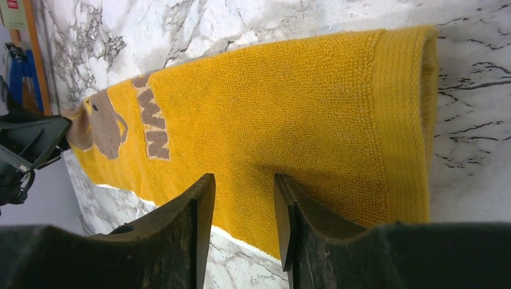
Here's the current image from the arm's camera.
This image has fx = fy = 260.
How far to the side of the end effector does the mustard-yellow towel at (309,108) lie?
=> Estimate: 3.1 centimeters to the right.
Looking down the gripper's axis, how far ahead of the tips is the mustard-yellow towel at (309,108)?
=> 0.7 centimeters ahead.
